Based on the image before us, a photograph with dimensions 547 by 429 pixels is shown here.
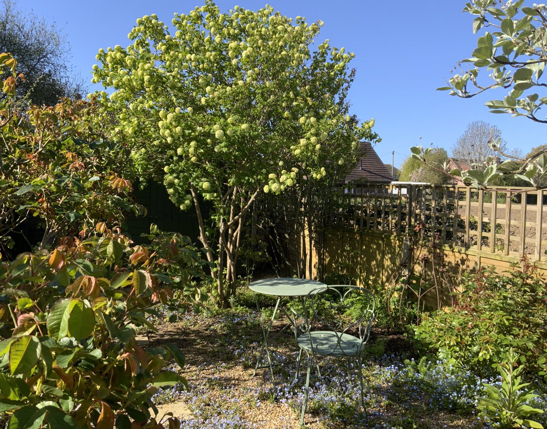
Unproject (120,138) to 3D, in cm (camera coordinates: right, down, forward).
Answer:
(-182, -90, 469)

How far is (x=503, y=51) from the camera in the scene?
1392 mm

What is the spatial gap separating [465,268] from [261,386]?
2715 mm

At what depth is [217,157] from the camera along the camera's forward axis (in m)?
4.47

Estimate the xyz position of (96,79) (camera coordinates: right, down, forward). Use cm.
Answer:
(-218, -167, 485)

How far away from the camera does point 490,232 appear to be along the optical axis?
421 centimetres

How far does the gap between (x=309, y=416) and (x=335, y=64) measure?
4.51 metres

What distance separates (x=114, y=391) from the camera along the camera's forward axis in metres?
1.14

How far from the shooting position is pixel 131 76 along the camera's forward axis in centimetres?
446

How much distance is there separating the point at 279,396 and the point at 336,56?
14.5 feet

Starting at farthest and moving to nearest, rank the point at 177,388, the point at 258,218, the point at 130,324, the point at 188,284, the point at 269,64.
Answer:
the point at 258,218
the point at 269,64
the point at 177,388
the point at 188,284
the point at 130,324

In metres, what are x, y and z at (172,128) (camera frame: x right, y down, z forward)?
(-1.04, -0.89, 4.08)

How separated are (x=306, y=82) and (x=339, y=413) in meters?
4.34

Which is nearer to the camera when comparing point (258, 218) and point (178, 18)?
point (178, 18)

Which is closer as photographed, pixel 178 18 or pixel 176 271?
pixel 176 271

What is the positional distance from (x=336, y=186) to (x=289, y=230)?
1042 millimetres

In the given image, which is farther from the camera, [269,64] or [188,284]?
[269,64]

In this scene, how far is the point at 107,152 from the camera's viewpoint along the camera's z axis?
4.12 m

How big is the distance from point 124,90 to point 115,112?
1.71 feet

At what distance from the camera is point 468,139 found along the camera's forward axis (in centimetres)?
2480

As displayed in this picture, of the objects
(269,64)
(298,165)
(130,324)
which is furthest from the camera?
(298,165)

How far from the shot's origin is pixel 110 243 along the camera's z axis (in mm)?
1480

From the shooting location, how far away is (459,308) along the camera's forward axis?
381cm
